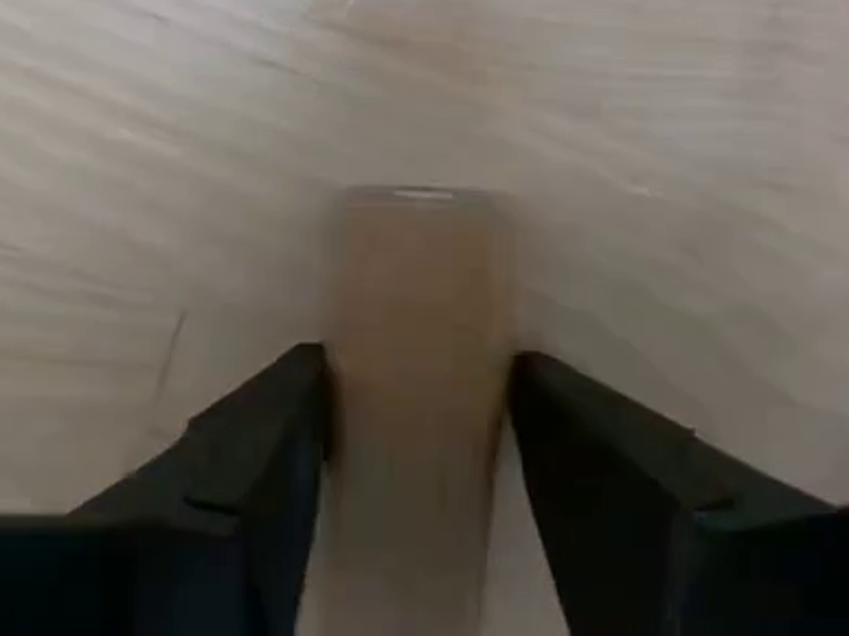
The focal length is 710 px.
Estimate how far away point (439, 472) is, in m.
0.097
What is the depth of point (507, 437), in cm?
10.2
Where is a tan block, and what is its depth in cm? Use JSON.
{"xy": [413, 341], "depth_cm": 9.4}
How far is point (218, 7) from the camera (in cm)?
9.6
